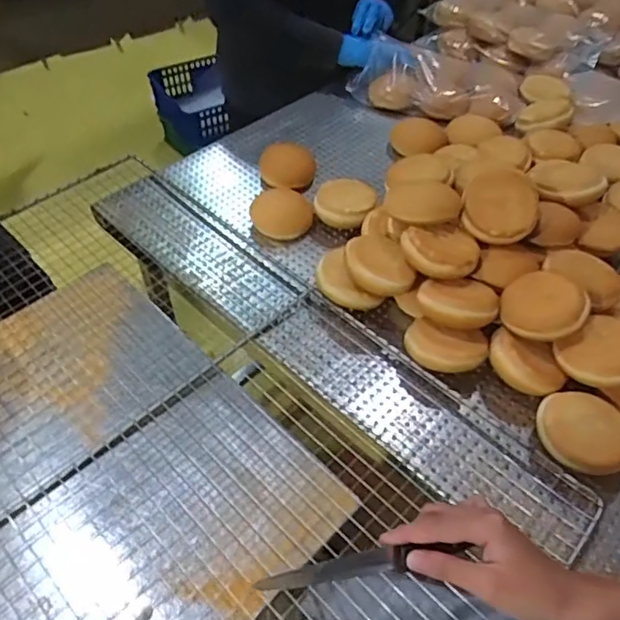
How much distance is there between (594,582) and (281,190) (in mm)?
688

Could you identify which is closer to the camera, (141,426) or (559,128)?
(141,426)

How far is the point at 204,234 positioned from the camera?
87.9 centimetres

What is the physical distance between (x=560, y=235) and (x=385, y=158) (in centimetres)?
35.8

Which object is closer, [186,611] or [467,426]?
[186,611]

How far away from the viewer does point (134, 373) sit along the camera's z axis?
2.299ft

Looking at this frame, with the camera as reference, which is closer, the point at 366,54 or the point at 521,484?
the point at 521,484

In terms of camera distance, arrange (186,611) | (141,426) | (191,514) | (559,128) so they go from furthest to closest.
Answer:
(559,128) → (141,426) → (191,514) → (186,611)

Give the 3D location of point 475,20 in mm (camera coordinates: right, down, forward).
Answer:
(345, -602, 1165)

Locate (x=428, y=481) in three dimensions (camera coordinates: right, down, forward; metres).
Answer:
(0.129, 0.186, 0.609)

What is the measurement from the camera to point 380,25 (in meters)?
1.074

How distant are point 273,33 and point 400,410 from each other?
919mm

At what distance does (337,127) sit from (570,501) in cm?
75.1

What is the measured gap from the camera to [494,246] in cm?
72.9

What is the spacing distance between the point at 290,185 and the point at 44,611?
2.317 ft

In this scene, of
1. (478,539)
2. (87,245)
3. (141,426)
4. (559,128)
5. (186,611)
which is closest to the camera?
(478,539)

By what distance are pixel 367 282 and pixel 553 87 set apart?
2.024ft

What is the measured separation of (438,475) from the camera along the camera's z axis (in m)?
0.615

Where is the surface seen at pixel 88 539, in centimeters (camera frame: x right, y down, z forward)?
(-22.6, 23.4, 57.4)

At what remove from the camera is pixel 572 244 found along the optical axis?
79.2cm

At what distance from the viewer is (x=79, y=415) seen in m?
0.657

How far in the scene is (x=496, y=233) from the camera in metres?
0.708

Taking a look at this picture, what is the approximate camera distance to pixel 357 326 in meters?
0.734
